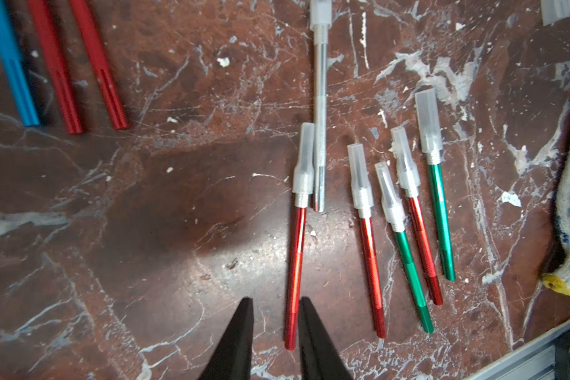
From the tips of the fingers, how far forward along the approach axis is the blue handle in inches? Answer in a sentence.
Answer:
Along the gripper's pointing direction, the blue handle lies ahead of the fingertips by 1.9 inches.
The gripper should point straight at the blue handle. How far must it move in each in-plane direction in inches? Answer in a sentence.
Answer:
Depth aside, aligning with the blue handle needs a move of 4.6 inches to the left and 3.4 inches up.
